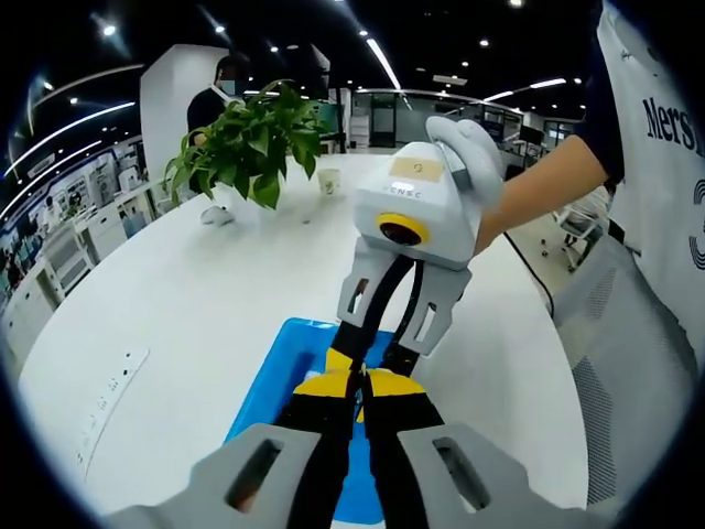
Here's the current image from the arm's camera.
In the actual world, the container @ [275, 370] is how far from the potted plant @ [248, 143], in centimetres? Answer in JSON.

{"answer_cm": 37.4}

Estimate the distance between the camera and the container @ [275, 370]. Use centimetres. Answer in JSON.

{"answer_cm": 19.0}

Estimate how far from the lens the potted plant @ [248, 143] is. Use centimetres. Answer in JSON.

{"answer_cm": 34.7}

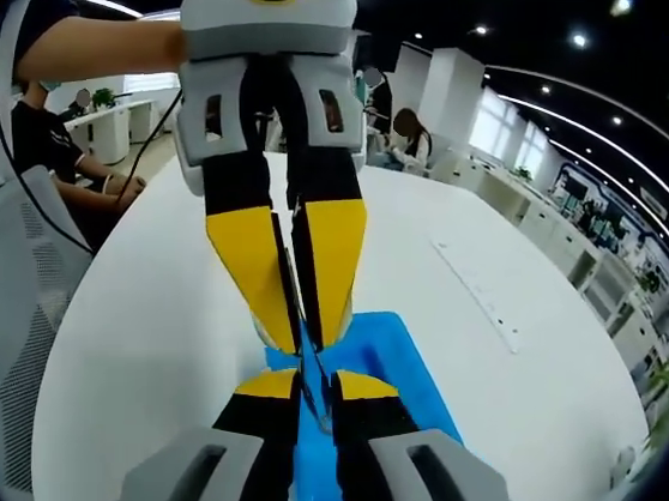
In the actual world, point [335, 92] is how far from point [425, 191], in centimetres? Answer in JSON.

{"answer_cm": 77.1}

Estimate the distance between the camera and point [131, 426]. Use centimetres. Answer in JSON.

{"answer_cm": 11.2}

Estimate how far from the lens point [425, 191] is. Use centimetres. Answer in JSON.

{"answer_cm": 79.3}

